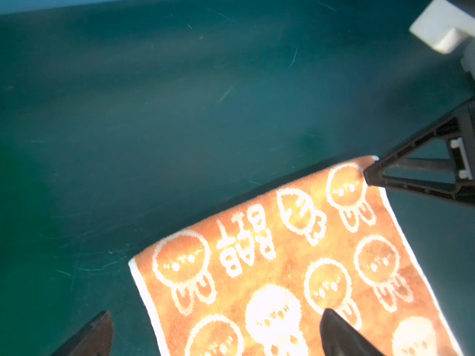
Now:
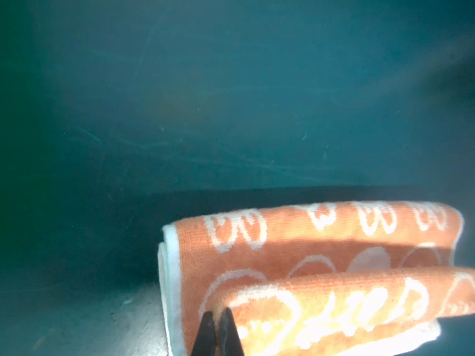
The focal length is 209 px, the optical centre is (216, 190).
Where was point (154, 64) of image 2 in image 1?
[102, 207]
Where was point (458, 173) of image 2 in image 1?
[413, 203]
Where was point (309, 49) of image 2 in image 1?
[221, 151]
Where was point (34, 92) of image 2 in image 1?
[30, 252]
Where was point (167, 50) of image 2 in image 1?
[109, 195]
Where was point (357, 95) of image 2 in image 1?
[275, 169]
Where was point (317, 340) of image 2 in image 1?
out of view
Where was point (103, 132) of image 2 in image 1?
[72, 265]
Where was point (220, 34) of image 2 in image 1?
[146, 169]
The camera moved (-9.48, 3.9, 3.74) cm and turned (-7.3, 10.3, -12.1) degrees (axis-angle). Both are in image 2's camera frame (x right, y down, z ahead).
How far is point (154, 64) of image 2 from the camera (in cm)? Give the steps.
Match in image 1: (102, 207)
Lens distortion: small, but non-square pixels can throw off triangulation
Depth ≈ 12.7 cm
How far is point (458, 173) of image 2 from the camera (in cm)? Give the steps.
Match in image 1: (413, 203)
Lens distortion: small
With the camera's turn undone = (413, 203) rotated by (7.3, -10.3, 12.1) degrees = (347, 208)
Parallax in x = 347 − 458 = -111 px
Pixels from centre = 347 − 216 = 131 px
Depth = (focal length × move right − pixels from centre × move ahead) ÷ parallax = (209 × (-9.48) − 131 × 3.74) ÷ (-111) = (-1981.32 − 489.94) ÷ (-111) = -2471.26 ÷ (-111) = 22.3 cm
